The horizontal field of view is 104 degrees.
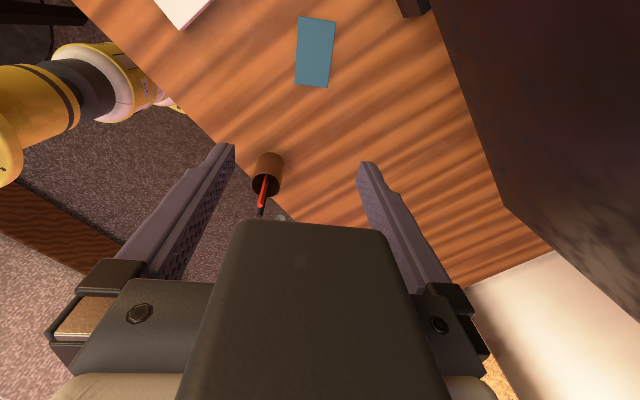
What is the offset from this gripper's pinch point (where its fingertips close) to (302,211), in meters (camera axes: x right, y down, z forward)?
(-0.024, 0.049, 0.386)

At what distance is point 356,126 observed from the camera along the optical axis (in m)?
0.454

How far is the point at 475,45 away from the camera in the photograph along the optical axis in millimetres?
226

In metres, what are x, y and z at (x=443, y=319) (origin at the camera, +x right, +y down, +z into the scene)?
(0.031, 0.030, 0.063)

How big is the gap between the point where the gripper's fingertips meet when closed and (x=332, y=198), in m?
0.374

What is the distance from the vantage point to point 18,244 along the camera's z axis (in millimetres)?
1139

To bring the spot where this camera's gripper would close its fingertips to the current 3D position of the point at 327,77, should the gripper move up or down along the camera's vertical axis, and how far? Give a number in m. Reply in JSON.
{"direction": "up", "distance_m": 0.173}

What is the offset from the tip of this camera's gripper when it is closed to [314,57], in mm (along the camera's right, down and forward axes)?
(6, -195, 222)

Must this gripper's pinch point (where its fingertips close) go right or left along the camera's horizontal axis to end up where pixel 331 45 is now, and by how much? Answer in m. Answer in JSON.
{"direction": "right", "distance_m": 0.031}

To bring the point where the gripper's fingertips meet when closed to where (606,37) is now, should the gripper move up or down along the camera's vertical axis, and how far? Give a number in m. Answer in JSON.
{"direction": "up", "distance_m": 0.056}

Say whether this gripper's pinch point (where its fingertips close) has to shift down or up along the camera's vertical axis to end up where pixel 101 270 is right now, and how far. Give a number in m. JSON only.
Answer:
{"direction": "down", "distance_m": 0.042}

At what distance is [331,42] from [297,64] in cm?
6.0

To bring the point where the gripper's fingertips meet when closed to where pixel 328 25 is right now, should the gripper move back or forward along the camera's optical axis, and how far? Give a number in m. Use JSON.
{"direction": "forward", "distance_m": 0.200}

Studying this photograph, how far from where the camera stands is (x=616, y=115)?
0.141 meters

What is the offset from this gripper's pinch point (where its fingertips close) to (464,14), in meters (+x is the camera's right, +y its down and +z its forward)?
(0.137, -0.134, 0.048)

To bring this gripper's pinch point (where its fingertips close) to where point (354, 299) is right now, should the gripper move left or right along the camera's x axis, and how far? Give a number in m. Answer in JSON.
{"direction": "right", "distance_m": 0.019}

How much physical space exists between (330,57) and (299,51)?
48 millimetres

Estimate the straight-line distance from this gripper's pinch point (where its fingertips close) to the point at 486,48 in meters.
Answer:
0.193

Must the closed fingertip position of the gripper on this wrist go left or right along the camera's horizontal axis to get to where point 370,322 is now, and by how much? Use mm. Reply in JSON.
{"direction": "right", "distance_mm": 21}

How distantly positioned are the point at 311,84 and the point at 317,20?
0.279ft
